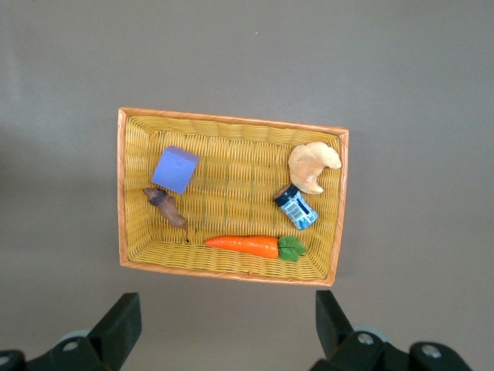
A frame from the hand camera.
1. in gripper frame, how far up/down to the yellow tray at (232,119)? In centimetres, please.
It's 13.2 cm up.
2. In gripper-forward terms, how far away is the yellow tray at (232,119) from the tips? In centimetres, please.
35.4 cm ahead.
